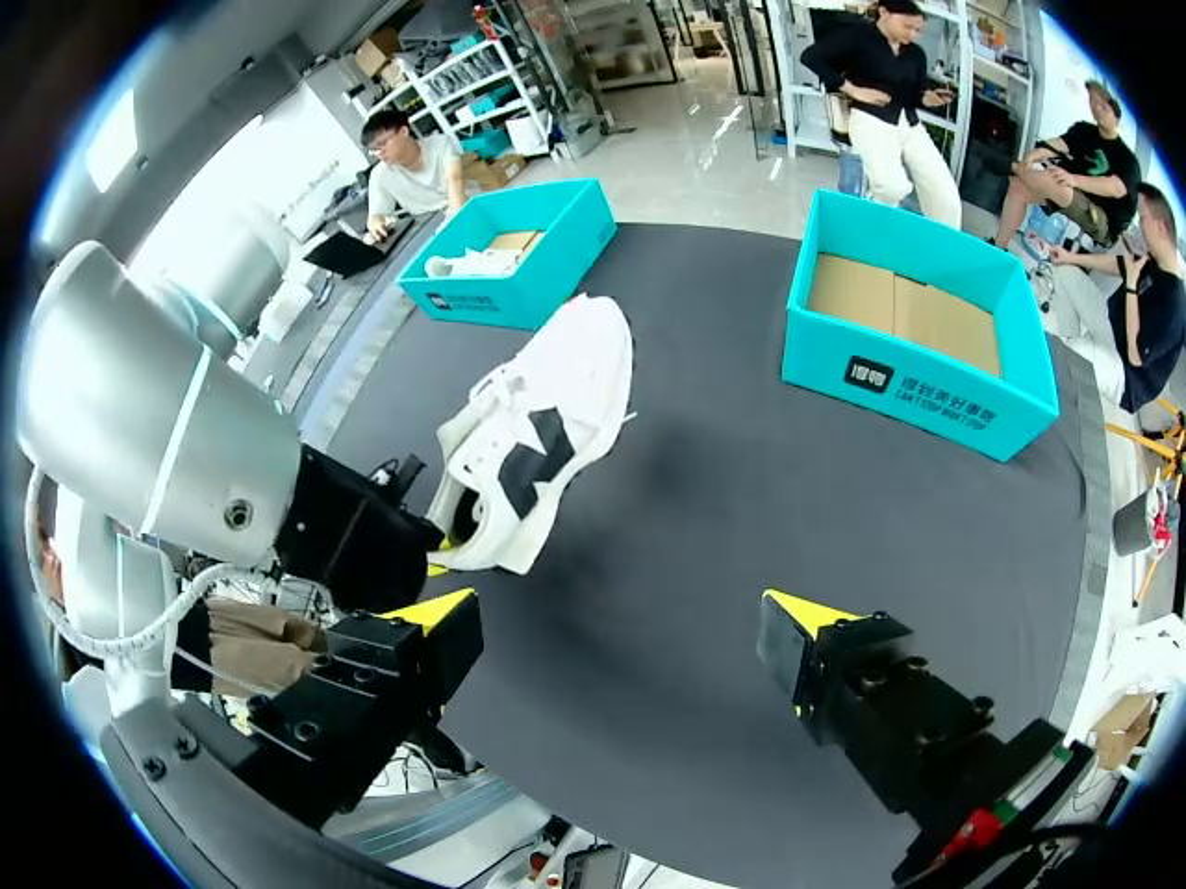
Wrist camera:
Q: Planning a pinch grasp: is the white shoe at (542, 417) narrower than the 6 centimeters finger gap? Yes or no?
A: No.
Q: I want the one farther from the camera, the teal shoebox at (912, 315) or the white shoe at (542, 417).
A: teal shoebox
